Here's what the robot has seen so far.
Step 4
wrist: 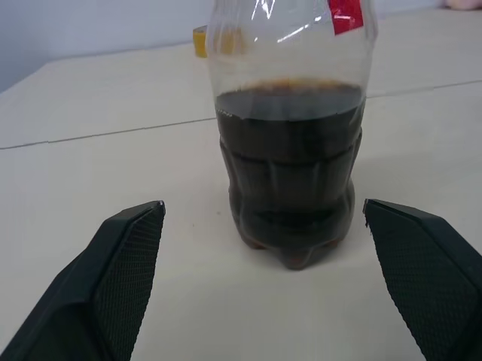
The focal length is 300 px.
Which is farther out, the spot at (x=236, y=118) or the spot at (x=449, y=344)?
I'd go with the spot at (x=236, y=118).
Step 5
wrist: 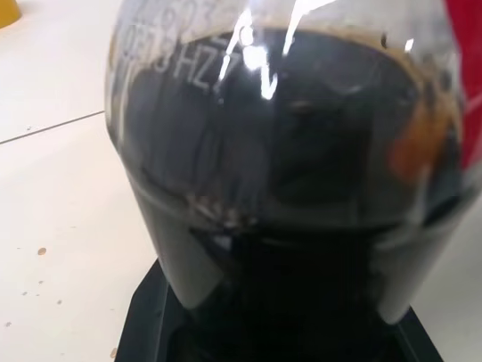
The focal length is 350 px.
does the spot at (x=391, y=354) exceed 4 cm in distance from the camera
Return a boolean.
True
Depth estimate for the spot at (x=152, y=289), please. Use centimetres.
Approximately 6.7 cm.
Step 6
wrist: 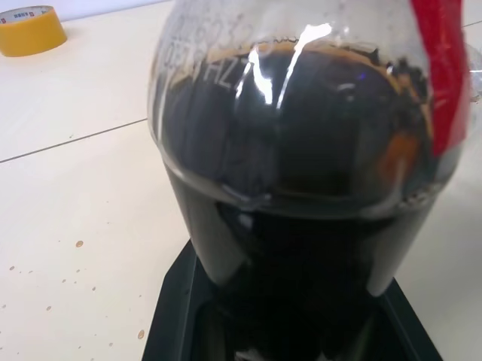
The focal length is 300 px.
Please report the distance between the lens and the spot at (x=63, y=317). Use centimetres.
Roughly 13.5 cm from the viewpoint.
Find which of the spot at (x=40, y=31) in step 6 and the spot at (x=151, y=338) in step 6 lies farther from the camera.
I think the spot at (x=40, y=31) in step 6.
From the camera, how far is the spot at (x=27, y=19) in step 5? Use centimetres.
Somewhere near 40.5 cm.
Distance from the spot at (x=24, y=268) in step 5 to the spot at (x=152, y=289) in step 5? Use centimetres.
Estimated: 12.2 cm.
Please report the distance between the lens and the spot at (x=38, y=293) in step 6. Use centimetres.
Roughly 14.5 cm.
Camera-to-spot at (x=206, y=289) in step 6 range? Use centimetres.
Looks like 6.2 cm.
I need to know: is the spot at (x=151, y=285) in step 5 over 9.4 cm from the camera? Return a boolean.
False
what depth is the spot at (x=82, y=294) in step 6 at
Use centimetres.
About 14.2 cm.
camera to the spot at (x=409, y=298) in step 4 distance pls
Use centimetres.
The depth is 7.6 cm.
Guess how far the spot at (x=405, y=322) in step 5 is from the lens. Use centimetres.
6.7 cm.
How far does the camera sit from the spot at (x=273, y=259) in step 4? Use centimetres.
The spot at (x=273, y=259) in step 4 sits about 16.3 cm away.
